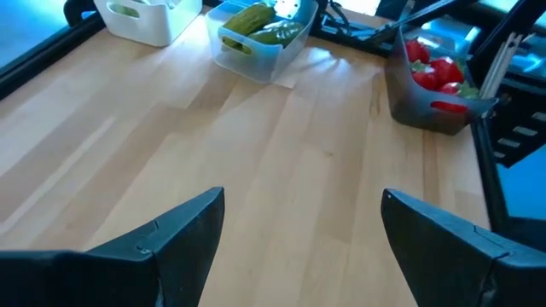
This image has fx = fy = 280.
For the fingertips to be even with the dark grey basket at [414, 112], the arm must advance 35.2 cm.
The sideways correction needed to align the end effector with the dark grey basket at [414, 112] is 21.5 cm to the right.
